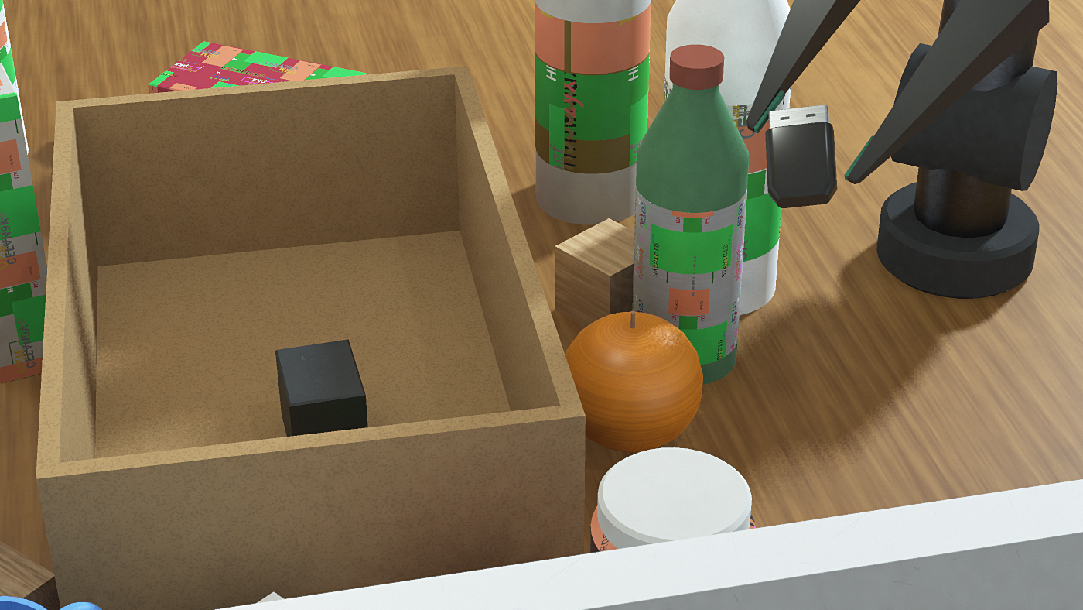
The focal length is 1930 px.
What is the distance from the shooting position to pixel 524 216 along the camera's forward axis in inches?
51.95

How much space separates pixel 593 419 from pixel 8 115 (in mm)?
367

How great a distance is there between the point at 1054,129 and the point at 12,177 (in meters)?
0.75

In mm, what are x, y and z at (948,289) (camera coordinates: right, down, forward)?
(259, -10, 1226)

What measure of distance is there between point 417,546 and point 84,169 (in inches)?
15.95

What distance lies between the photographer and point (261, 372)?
1.16 metres

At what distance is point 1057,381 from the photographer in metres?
1.16

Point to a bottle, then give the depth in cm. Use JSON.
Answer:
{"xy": [692, 211], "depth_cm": 108.8}

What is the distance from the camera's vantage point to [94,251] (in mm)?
1251

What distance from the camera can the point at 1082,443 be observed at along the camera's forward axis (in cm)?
110.7

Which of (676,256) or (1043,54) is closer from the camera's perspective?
(676,256)

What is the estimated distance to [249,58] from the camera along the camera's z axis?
1362mm

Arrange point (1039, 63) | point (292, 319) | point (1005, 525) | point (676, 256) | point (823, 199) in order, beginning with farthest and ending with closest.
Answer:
point (1039, 63) > point (292, 319) > point (676, 256) > point (823, 199) > point (1005, 525)

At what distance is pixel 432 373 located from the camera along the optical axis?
3.814 ft

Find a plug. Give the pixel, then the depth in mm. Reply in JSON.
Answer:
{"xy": [801, 156], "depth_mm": 880}

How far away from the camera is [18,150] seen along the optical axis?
1.09 meters

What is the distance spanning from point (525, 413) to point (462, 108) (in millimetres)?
331

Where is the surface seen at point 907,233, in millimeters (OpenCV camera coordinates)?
(234, -46, 1232)

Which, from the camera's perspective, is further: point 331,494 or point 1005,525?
point 331,494
